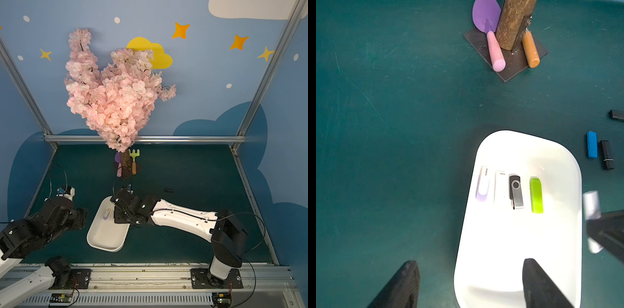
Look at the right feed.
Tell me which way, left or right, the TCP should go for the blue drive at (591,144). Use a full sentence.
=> Compared with the jaws, the blue drive at (591,144) is off to the right.
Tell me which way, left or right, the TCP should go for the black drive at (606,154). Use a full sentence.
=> Compared with the jaws, the black drive at (606,154) is off to the right.
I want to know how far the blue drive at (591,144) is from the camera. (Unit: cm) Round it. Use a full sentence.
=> As far as I can tell, the blue drive at (591,144) is 35 cm from the camera.
